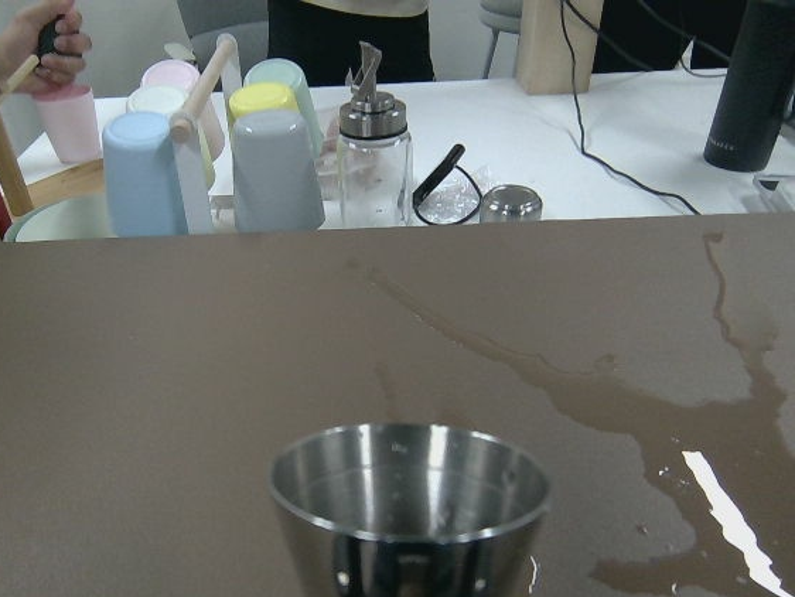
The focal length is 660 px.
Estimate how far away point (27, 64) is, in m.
0.691
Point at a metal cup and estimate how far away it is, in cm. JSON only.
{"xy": [412, 543], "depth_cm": 16.3}
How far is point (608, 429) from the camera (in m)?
0.307
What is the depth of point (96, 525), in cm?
27.6
